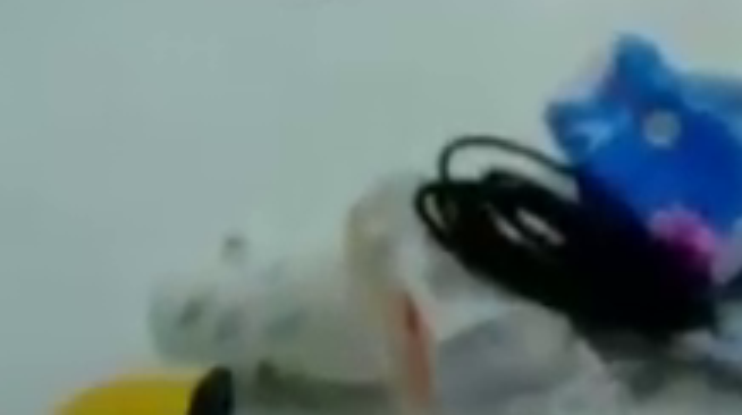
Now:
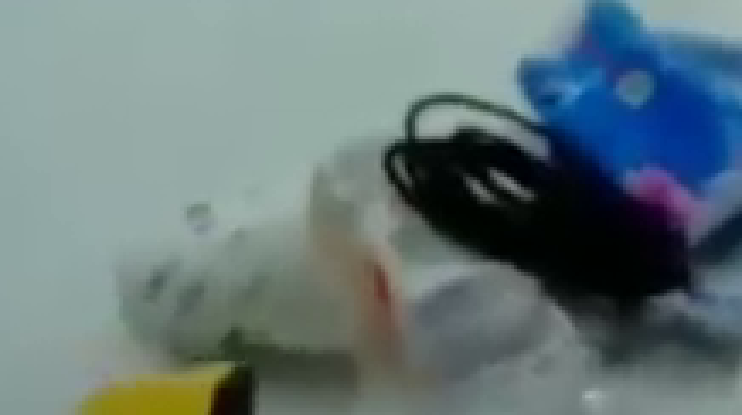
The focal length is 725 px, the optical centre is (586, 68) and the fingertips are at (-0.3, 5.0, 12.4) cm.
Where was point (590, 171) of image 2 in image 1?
[618, 213]
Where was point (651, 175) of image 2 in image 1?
[678, 215]
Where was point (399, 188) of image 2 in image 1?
[431, 228]
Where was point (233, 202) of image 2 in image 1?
[268, 236]
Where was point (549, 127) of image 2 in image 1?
[577, 169]
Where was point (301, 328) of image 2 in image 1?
[335, 362]
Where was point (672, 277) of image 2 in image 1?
[698, 315]
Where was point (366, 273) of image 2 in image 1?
[399, 311]
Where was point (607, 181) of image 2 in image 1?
[634, 223]
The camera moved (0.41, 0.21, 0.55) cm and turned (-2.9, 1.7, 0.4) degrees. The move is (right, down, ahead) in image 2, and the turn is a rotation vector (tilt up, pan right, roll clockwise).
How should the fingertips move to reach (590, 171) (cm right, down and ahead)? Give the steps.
Same point in image 1: (618, 213)
Lens distortion: small
Corrected for the turn = (618, 213) rotated by (2.9, -1.7, -0.4) degrees = (597, 175)
Parallax in x = 597 - 590 = 7 px, too small to triangulate
Depth by eye ≈ 32.1 cm
Right of the camera = (x - centre x) × depth / focal length = (590 - 586) × 32.1 / 725 = 0.2 cm
Down from the camera = (y - centre y) × depth / focal length = (171 - 68) × 32.1 / 725 = 4.6 cm
Offset = (right, down, depth) - fingertips = (0.2, 4.6, 32.1) - (-0.3, 5.0, 12.4) = (0.5, -0.4, 19.7) cm
Between the fingers? no
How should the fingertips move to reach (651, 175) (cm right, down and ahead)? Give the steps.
Same point in image 1: (678, 215)
Lens distortion: small
Corrected for the turn = (678, 215) rotated by (2.9, -1.7, -0.4) degrees = (656, 176)
Parallax in x = 656 - 651 = 5 px, too small to triangulate
Depth by eye ≈ 31.1 cm
Right of the camera = (x - centre x) × depth / focal length = (651 - 586) × 31.1 / 725 = 2.8 cm
Down from the camera = (y - centre y) × depth / focal length = (175 - 68) × 31.1 / 725 = 4.6 cm
Offset = (right, down, depth) - fingertips = (2.8, 4.6, 31.1) - (-0.3, 5.0, 12.4) = (3.1, -0.4, 18.7) cm
Between the fingers? no
